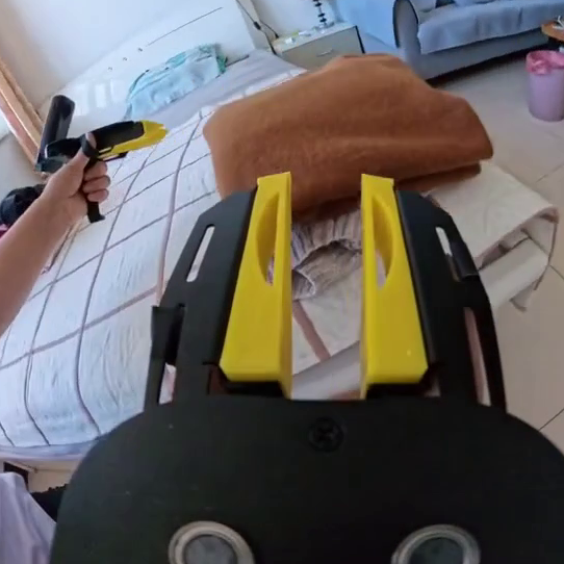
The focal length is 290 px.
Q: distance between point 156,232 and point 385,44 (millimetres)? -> Just about 1495 millimetres.
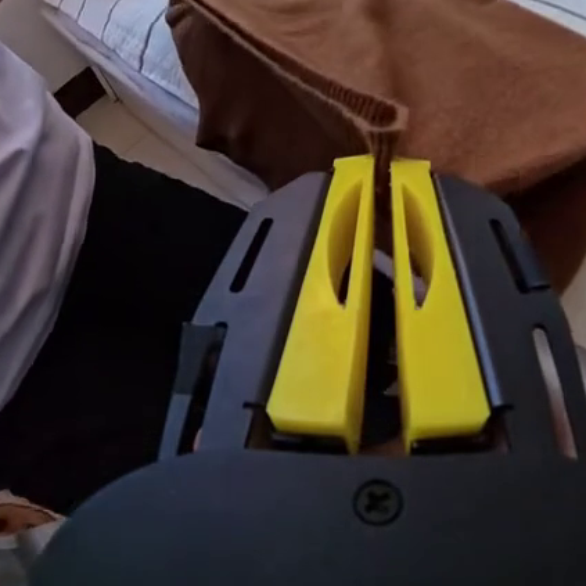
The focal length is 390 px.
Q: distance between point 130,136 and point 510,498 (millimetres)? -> Just about 1370 millimetres.
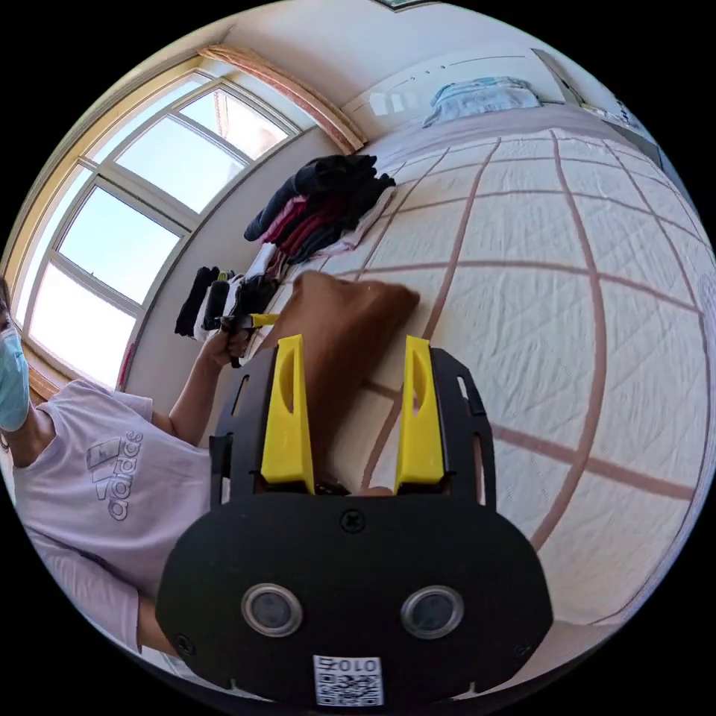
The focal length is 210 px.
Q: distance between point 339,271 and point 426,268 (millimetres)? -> Just about 195 millimetres.
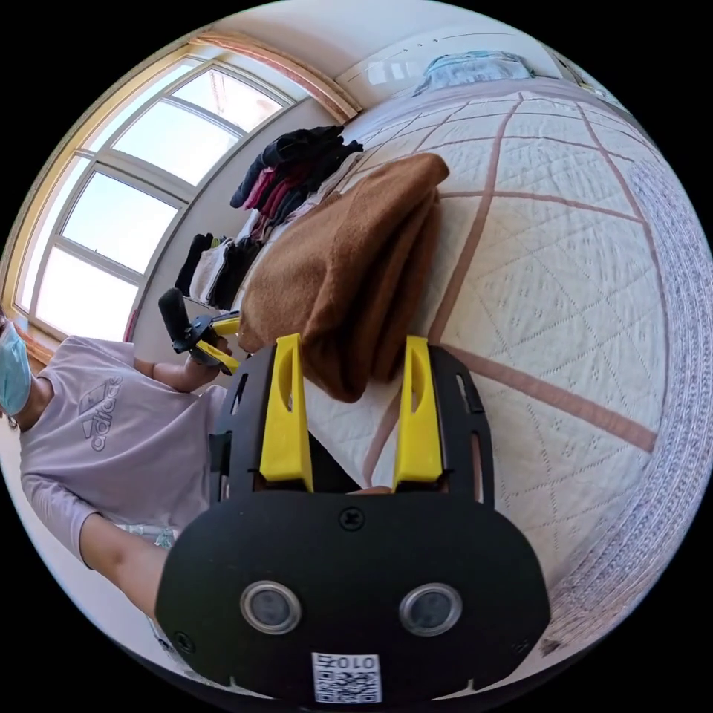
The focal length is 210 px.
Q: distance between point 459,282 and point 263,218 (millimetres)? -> Just about 758 millimetres.
